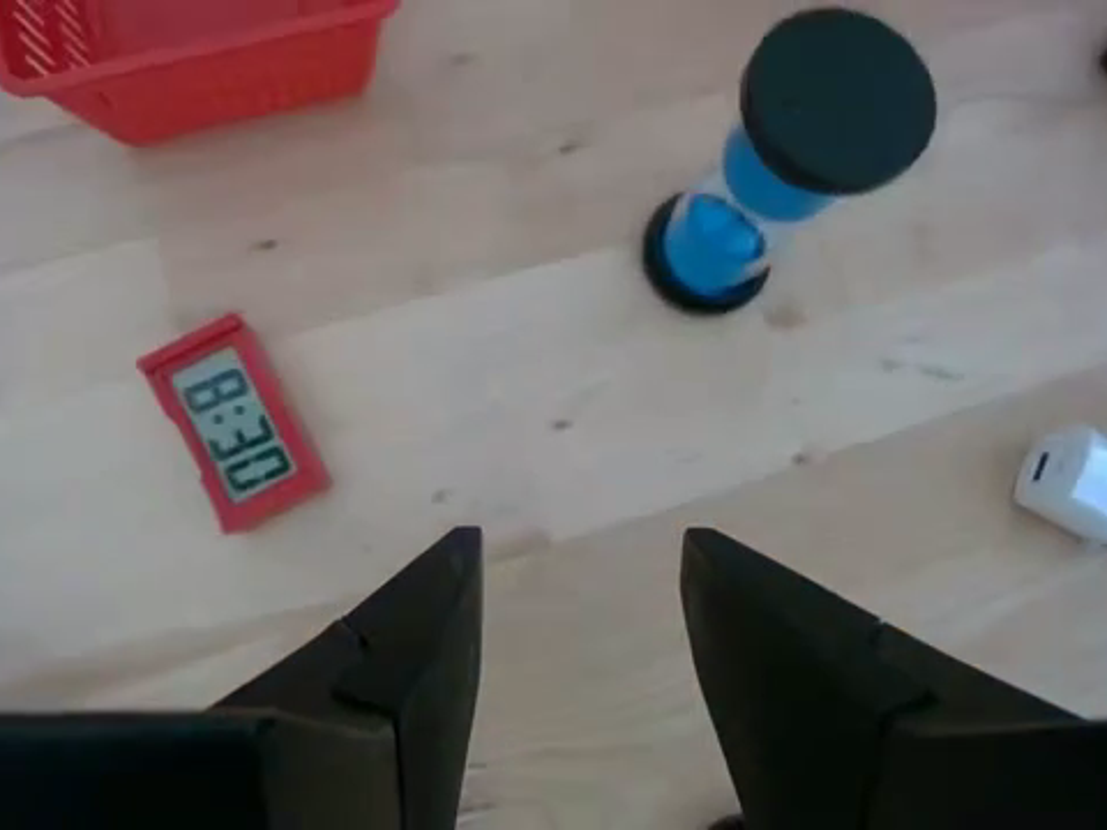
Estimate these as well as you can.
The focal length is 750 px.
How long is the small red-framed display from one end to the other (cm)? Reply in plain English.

That's around 6.5 centimetres.

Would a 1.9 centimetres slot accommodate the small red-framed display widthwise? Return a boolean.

false

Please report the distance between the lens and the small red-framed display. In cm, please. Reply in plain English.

The small red-framed display sits about 24.3 centimetres away.

